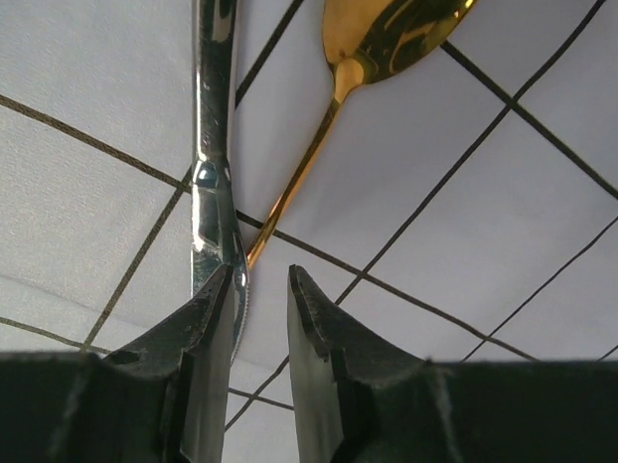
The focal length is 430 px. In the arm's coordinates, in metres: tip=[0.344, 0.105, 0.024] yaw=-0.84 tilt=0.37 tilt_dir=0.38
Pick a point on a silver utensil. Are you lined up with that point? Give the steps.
Silver utensil: at (217, 238)
Going straight down, the gripper lands at: (256, 250)
Gap right in the image ≈ -0.015 m
Gap up in the image ≈ 0.008 m
Image right, in the arm's axes = (cos(yaw), sin(yaw)) = (cos(-0.84), sin(-0.84)) = (0.667, -0.745)
Image up, in the arm's axes = (-sin(yaw), cos(yaw)) = (0.745, 0.667)
Move = gap right * image right + gap up * image up = -0.015 * (0.667, -0.745) + 0.008 * (0.745, 0.667) = (-0.004, 0.017) m
Goal = tip + move = (0.344, 0.105) + (-0.004, 0.017) = (0.340, 0.122) m
Length of the move = sqrt((-0.004)^2 + 0.017^2) = 0.017 m
Lined up (within 0.02 m)? 0.017 < 0.02, so yes
